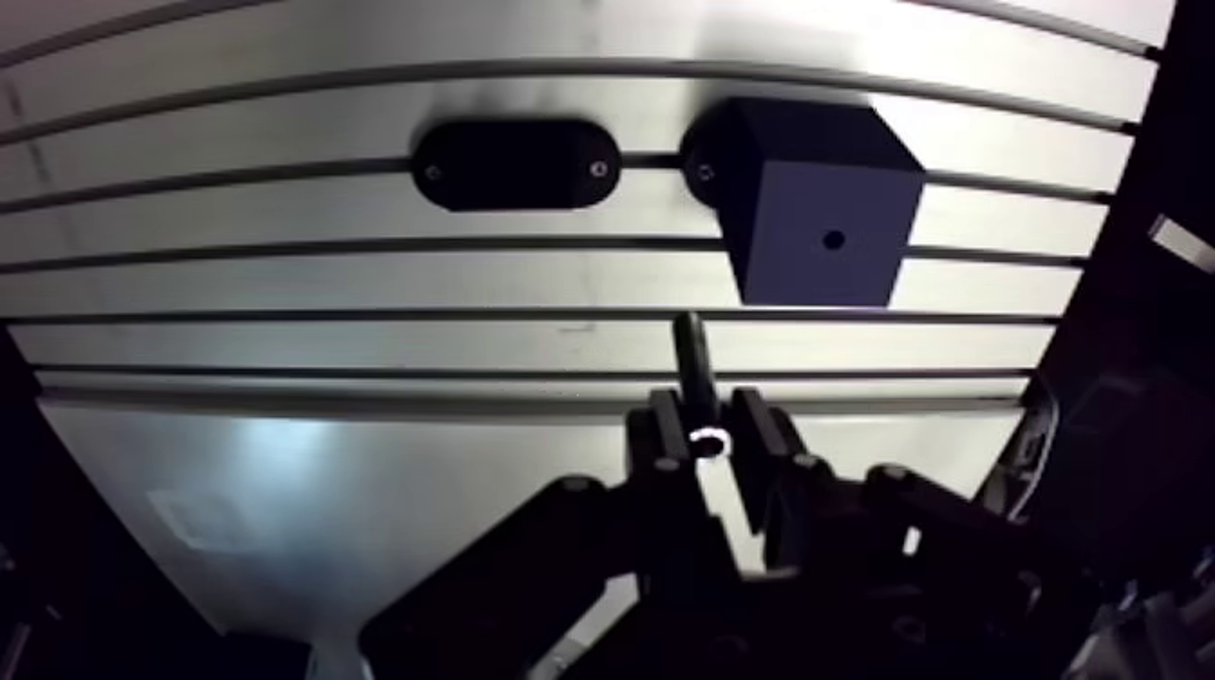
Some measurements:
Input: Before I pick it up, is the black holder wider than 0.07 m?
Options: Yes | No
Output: No
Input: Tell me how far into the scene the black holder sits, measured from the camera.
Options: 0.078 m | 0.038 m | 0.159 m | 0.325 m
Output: 0.325 m
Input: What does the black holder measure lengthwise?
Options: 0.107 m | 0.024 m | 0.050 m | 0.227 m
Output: 0.107 m
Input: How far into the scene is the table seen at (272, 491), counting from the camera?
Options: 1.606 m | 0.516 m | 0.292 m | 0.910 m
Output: 0.516 m
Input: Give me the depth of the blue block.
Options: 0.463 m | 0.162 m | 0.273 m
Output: 0.273 m
